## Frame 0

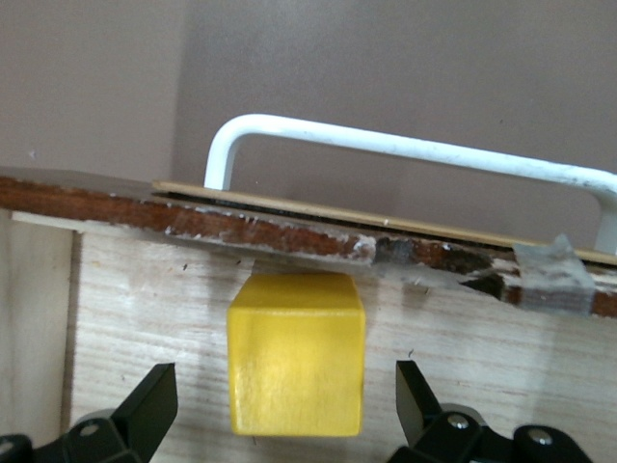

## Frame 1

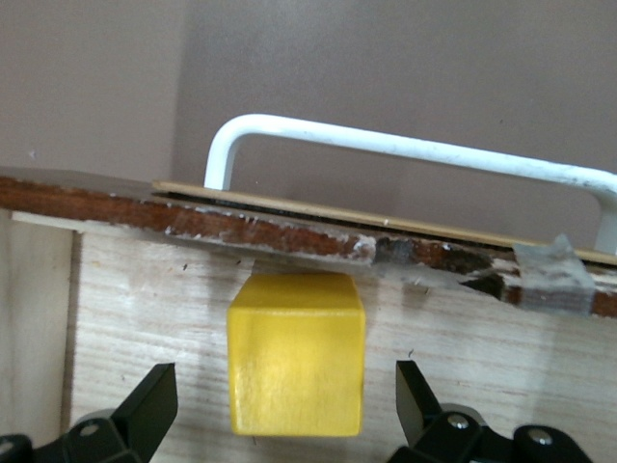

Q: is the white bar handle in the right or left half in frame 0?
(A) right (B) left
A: A
